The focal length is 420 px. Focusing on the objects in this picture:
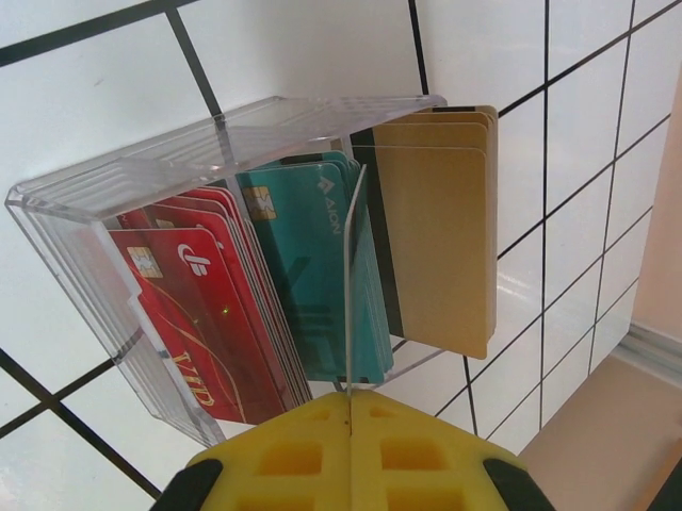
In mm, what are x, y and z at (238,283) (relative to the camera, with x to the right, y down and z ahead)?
(-28, 6, 114)

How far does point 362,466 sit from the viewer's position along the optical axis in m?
0.061

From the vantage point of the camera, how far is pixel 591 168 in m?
0.331

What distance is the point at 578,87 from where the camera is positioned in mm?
278

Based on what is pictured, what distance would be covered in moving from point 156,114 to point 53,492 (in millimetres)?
148

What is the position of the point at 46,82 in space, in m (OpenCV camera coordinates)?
(-0.083, -0.050, 0.118)

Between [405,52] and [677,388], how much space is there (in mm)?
595

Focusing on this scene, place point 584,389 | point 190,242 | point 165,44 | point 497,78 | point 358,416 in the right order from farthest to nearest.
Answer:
point 584,389 → point 497,78 → point 165,44 → point 190,242 → point 358,416

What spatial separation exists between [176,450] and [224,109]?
149 millimetres

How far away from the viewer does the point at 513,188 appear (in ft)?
0.899

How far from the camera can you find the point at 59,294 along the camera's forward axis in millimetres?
138

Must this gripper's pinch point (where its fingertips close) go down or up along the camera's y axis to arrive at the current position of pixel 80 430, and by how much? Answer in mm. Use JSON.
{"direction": "down", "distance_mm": 31}

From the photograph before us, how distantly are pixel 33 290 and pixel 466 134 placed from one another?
0.464ft

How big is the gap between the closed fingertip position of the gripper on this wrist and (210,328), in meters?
0.054

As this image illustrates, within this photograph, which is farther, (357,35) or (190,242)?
(357,35)

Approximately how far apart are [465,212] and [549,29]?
0.599 ft

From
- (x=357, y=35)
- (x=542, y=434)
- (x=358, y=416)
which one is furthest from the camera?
(x=542, y=434)

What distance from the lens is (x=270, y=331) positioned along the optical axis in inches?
4.86

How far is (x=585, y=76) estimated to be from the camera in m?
0.279

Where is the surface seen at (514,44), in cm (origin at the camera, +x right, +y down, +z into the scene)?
(9.4, -11.7, 22.6)

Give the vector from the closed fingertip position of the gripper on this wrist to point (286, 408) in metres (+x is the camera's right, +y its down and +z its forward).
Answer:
(-0.021, 0.016, 0.049)

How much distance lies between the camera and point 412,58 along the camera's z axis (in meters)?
0.190

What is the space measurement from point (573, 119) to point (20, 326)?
329mm

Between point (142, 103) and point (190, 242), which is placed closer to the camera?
point (190, 242)

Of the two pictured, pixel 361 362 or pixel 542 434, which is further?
pixel 542 434

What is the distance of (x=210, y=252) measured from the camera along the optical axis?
0.110m

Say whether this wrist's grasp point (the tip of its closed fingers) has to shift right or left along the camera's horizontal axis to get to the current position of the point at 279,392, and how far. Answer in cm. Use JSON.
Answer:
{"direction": "left", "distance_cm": 2.2}
